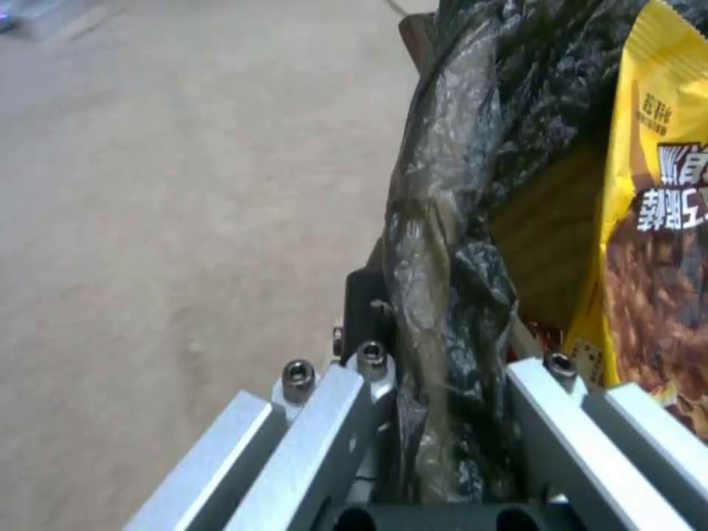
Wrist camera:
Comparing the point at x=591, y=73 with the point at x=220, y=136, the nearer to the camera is the point at x=591, y=73.
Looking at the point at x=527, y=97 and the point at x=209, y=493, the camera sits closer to the point at x=209, y=493.
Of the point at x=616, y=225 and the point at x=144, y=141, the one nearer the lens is the point at x=616, y=225.
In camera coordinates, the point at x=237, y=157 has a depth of 739 mm.
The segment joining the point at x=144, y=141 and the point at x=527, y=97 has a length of 814 mm.
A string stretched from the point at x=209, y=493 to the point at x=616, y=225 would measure 139 mm.
